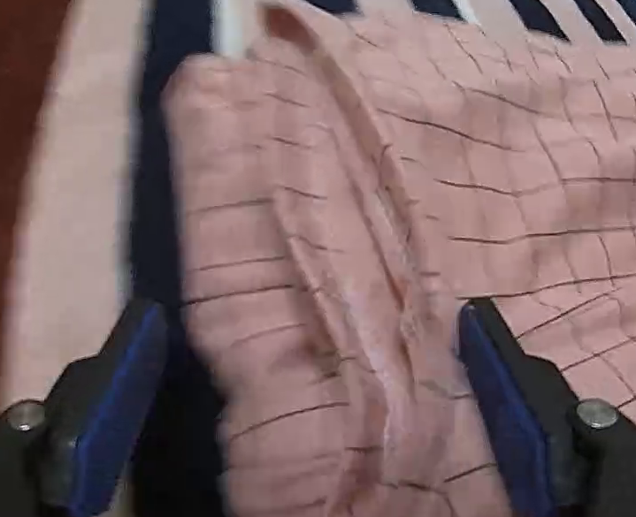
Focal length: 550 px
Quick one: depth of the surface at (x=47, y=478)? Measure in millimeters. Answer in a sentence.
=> The surface at (x=47, y=478) has a depth from the camera of 69 mm.
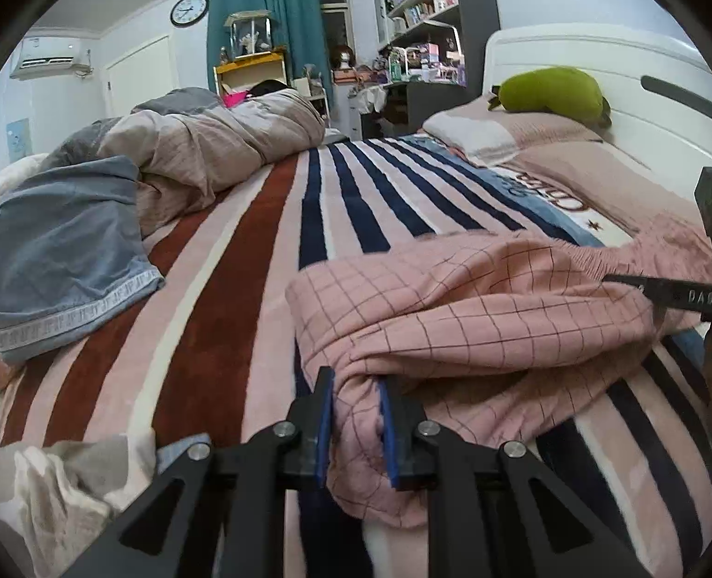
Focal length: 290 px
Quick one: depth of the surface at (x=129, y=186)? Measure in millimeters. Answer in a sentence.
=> The surface at (x=129, y=186) has a depth from the camera of 316 mm.
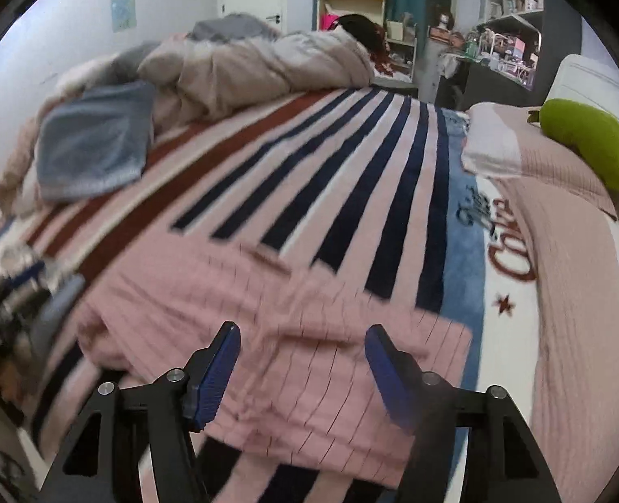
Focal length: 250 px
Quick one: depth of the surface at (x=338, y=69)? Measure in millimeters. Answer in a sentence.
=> The surface at (x=338, y=69) has a depth from the camera of 717 mm.
